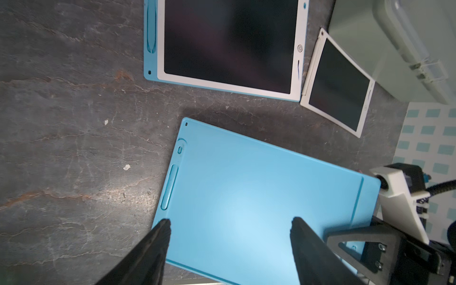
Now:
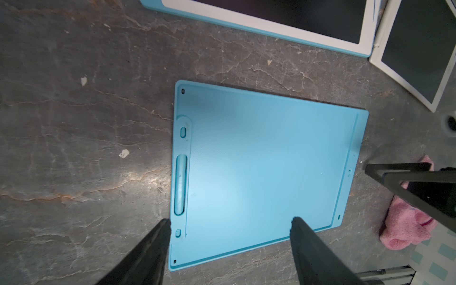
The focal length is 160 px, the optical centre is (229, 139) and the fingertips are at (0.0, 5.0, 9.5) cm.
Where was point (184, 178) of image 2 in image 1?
[173, 182]
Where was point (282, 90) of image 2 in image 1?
[237, 125]
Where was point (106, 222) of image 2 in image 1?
[110, 215]
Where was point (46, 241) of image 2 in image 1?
[68, 228]
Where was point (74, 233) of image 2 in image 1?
[87, 223]
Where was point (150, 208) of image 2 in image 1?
[141, 206]
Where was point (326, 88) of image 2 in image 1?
[270, 123]
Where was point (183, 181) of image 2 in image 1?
[171, 184]
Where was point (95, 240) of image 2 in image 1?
[101, 229]
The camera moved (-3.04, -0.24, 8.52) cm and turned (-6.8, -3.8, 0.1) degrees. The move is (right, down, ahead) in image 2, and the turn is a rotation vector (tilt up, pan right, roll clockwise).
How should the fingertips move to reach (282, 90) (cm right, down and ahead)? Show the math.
Match in image 1: (237, 125)
Lens distortion: small
Corrected for the turn = (237, 125) rotated by (6.8, 3.8, -0.1) degrees = (248, 105)
Shift in x = 248 - 282 = -34 px
Pixels from centre = 248 - 229 = 19 px
Depth = (focal length * move right - pixels from centre * move ahead) / shift = (160 * (-3.04) - 19 * 8.52) / (-34) = (-486.4 - 161.88) / (-34) = -648.28 / (-34) = 19.1 cm
Right of the camera: about 6.4 cm
Down from the camera: about -5.4 cm
Offset = (right, down, depth) - fingertips = (6.4, -5.4, 19.1) - (0.0, 5.0, 9.5) = (6.4, -10.4, 9.6) cm
Between the fingers? no
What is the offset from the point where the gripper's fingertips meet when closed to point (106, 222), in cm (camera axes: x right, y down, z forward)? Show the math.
Match in image 1: (110, 215)
Lens distortion: small
Corrected for the turn = (110, 215) rotated by (6.8, 3.8, -0.1) degrees = (131, 190)
Shift in y = 190 - 222 = -32 px
Pixels from centre = 190 - 139 = 51 px
Depth = (focal length * move down - pixels from centre * move ahead) / shift = (160 * (-0.24) - 51 * 8.52) / (-32) = (-38.4 - 434.52) / (-32) = -472.92 / (-32) = 14.8 cm
Right of the camera: about -11.4 cm
Down from the camera: about 7.2 cm
Offset = (right, down, depth) - fingertips = (-11.4, 7.2, 14.8) - (0.0, 5.0, 9.5) = (-11.4, 2.2, 5.3) cm
Between the fingers? no
